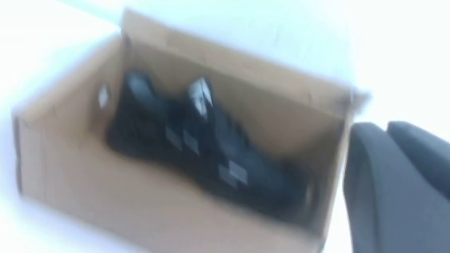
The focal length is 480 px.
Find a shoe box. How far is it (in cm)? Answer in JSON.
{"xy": [85, 182], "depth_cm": 49.8}
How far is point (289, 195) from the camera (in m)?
0.577
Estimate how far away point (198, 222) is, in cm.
45.7
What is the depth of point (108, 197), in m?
0.495
